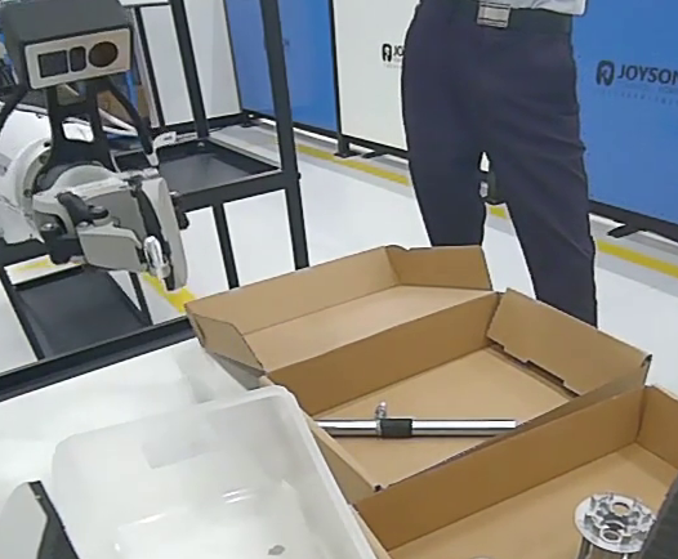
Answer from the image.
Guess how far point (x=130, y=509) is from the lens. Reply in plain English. By my estimate, point (x=130, y=509) is 516 mm from the camera.
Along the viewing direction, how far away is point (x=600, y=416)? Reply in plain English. Point (x=600, y=416) has a depth from the camera of 534 mm.
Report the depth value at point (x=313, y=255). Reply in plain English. Point (x=313, y=255) appears at a camera distance of 2539 mm.
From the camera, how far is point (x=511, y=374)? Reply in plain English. From the viewpoint of this photo, point (x=511, y=374) is 691 mm away.
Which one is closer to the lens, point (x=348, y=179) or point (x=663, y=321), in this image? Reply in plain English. Looking at point (x=348, y=179) and point (x=663, y=321), the camera sits closer to point (x=663, y=321).
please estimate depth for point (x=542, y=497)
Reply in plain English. The estimated depth of point (x=542, y=497) from the camera is 510 mm.
